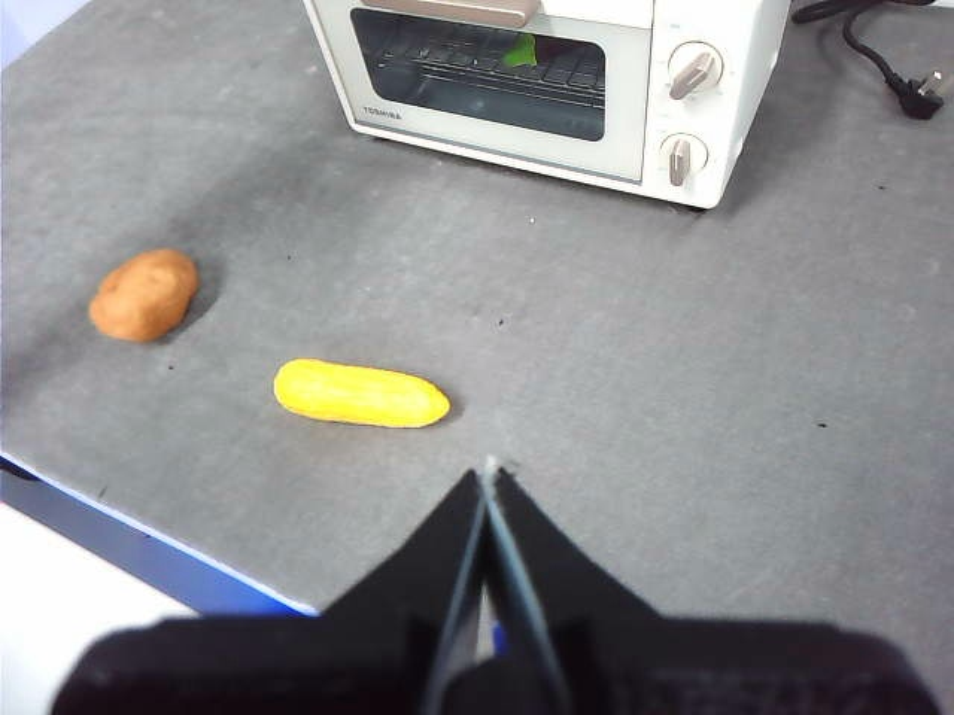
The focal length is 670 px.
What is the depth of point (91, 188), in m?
0.71
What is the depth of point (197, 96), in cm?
78.2
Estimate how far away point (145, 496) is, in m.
0.51
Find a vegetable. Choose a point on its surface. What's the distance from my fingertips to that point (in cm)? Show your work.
Where the fingertips would meet: pixel (488, 484), depth ≈ 13.4 cm
Vegetable: pixel (313, 388), depth ≈ 49.5 cm
Forward = object depth − fingertip depth = 49.5 − 13.4 = 36.1 cm
Right of the fingertips ≈ -12.9 cm
Down from the fingertips ≈ -0.2 cm
Distance = √(forward² + right² + down²) = √(36.1² + (-12.9)² + (-0.2)²) = 38.3 cm
